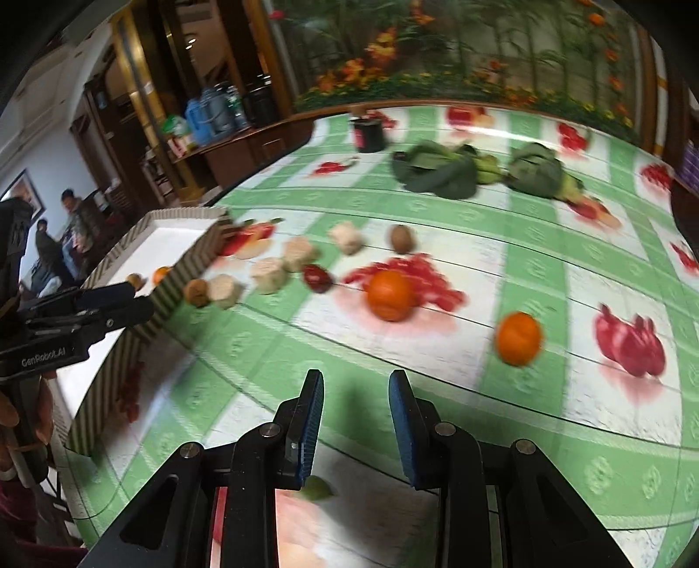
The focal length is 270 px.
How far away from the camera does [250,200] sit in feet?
1.235

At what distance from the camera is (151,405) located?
16.9 cm

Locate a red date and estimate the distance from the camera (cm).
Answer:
(318,278), 20.2 cm

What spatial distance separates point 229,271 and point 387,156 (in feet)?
1.006

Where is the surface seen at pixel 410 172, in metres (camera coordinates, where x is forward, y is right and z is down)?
(0.299, 0.073, -0.172)

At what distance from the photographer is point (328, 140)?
1.673 feet

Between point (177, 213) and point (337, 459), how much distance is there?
0.397 metres

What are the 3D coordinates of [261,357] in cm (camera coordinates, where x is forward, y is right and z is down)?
(18.3, -6.4, 3.3)

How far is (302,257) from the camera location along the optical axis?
0.743 feet

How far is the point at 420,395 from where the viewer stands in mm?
144

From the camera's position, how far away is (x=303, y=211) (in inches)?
11.99

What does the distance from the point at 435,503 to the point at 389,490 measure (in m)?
0.025

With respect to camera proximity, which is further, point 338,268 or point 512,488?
point 338,268

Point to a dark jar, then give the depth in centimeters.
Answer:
(369, 133), 38.2 centimeters

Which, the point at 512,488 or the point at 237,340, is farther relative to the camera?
the point at 237,340

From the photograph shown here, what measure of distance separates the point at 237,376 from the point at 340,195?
24.5 cm

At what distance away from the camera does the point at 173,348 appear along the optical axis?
0.675 feet

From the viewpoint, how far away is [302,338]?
186 millimetres

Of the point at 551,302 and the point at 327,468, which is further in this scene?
the point at 551,302
